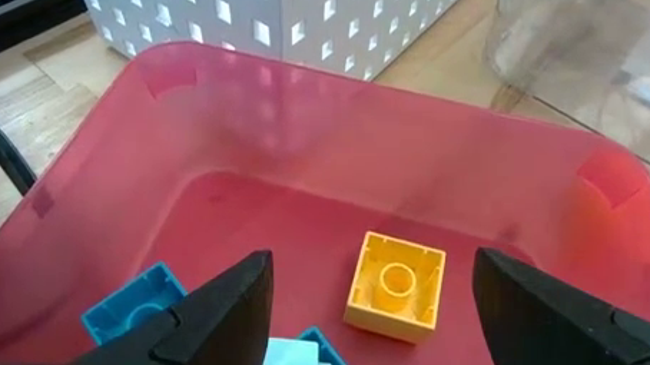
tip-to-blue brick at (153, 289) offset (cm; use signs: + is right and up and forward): -7, -3, +4
